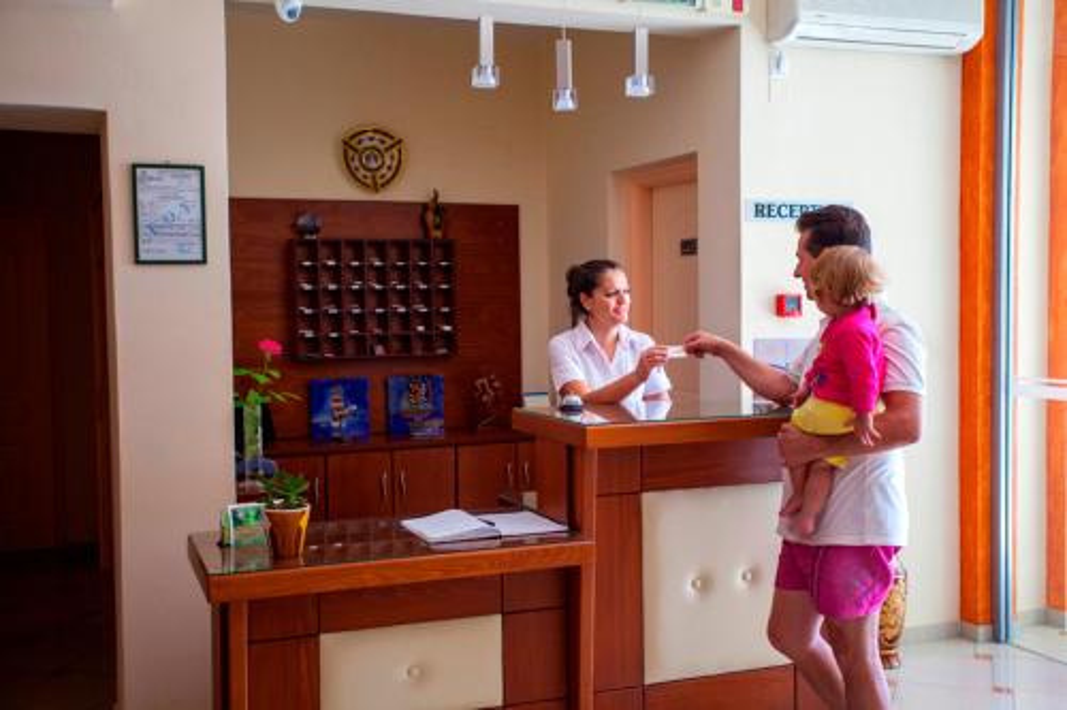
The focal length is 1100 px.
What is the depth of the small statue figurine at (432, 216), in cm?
626.2
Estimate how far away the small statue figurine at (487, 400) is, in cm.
637.9
